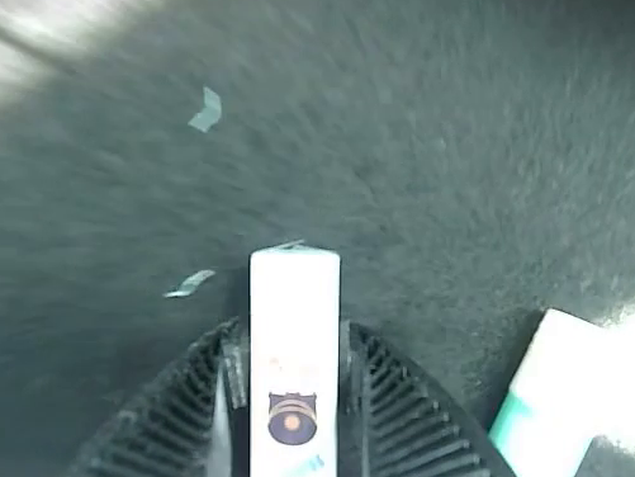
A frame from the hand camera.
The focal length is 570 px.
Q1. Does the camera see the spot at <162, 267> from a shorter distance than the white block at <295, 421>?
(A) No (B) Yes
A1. (A)

